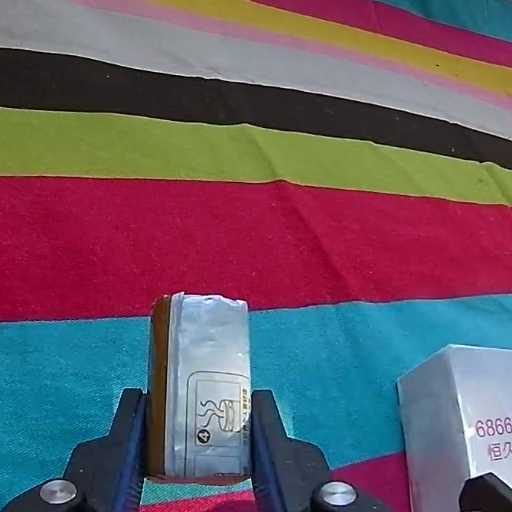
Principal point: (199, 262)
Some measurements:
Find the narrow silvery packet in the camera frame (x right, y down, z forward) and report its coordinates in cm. (0.1, 1.3, 11.2)
